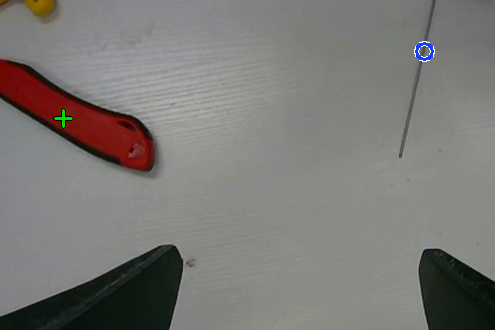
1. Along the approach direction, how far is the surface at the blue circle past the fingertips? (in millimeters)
280
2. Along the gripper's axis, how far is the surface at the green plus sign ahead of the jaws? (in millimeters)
185
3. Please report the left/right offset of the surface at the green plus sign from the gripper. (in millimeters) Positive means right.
-186
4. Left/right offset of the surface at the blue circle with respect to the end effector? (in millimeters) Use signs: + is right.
99
